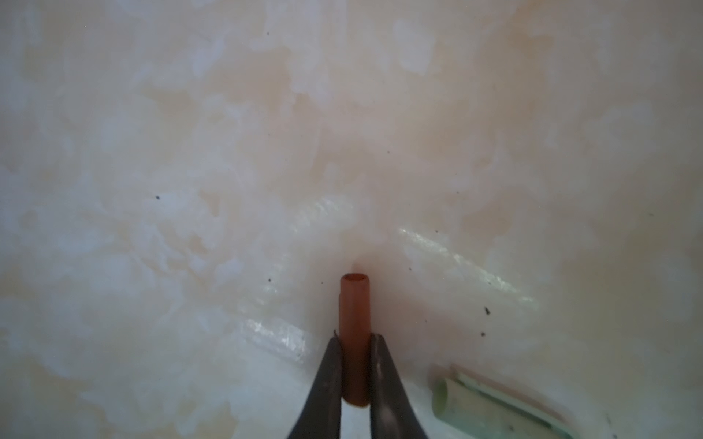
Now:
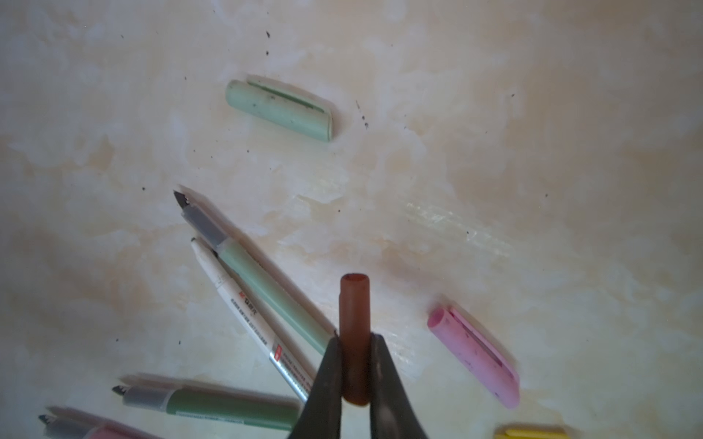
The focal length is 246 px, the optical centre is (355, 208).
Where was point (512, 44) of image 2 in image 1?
out of view
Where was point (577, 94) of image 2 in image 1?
out of view
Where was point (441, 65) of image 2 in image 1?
out of view
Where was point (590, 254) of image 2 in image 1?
out of view
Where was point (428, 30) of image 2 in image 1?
out of view
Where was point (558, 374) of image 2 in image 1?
out of view
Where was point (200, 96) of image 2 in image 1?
hidden
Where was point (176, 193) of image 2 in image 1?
out of view
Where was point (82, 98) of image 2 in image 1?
[198, 350]
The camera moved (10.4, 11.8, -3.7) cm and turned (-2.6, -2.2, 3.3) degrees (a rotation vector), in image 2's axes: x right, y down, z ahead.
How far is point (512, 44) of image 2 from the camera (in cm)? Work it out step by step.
Match in image 1: out of view, so can't triangulate
Depth ≈ 12.0 cm
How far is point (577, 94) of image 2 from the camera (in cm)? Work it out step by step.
Match in image 1: out of view, so can't triangulate
Depth ≈ 11.9 cm
